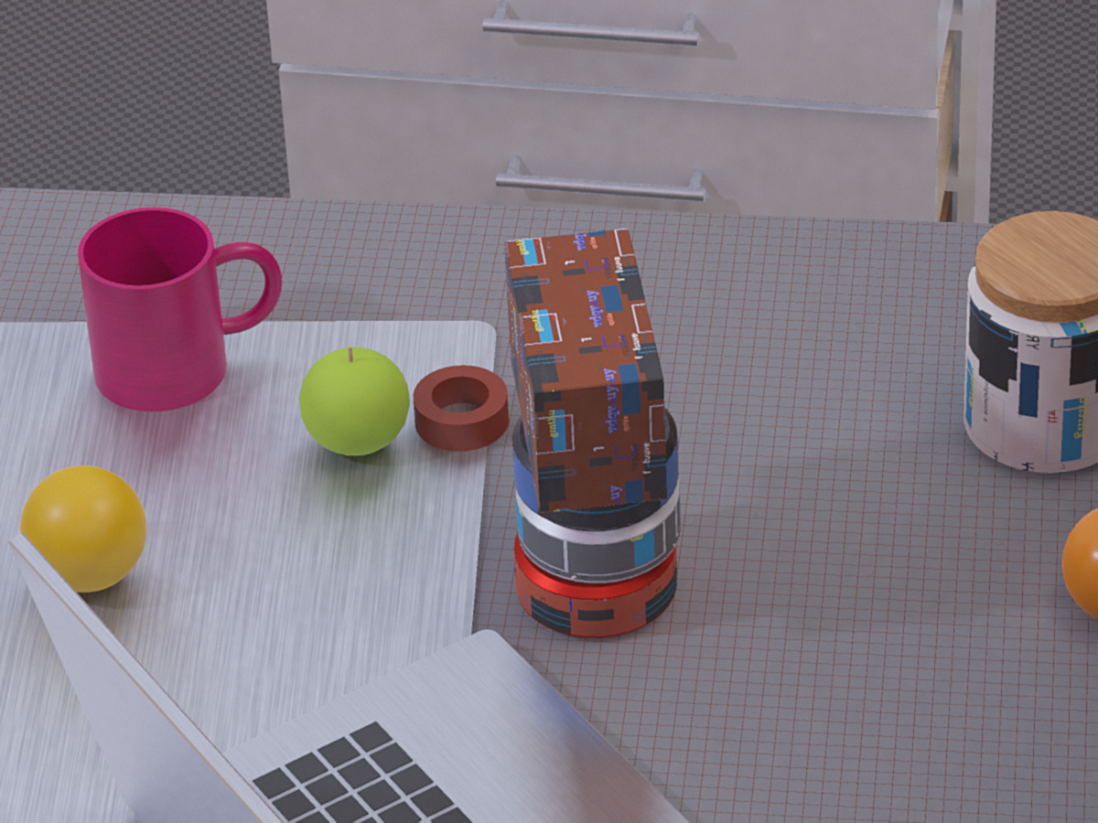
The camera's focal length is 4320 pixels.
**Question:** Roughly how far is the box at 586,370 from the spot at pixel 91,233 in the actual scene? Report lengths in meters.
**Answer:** It's about 0.39 meters.

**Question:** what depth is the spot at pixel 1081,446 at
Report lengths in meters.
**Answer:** I'd estimate 2.32 meters.

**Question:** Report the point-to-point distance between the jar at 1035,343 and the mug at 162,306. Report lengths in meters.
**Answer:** Roughly 0.47 meters.

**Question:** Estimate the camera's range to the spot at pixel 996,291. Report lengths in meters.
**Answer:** It's 2.27 meters away.

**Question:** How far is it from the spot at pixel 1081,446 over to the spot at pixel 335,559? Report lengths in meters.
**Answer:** I'd say 0.40 meters.

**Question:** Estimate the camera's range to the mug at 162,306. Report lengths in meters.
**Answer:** 2.36 meters or so.

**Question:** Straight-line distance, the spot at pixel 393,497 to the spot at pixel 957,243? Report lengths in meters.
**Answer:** About 0.39 meters apart.

